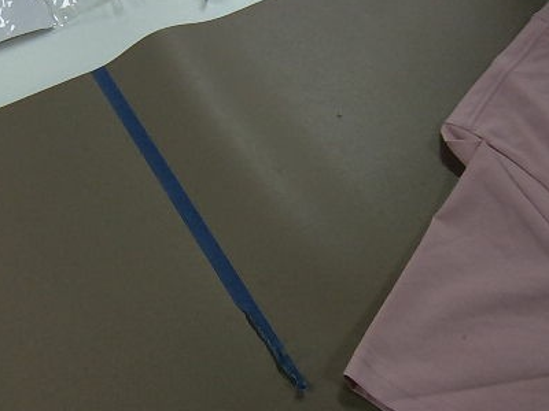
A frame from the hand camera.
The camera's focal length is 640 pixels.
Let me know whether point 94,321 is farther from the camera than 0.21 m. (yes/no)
Yes

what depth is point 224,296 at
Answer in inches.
~14.0 in

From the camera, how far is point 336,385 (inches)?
~13.2 in

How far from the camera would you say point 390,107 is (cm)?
~42.6 cm

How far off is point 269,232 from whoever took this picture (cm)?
~37.7 cm

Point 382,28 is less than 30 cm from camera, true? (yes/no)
No

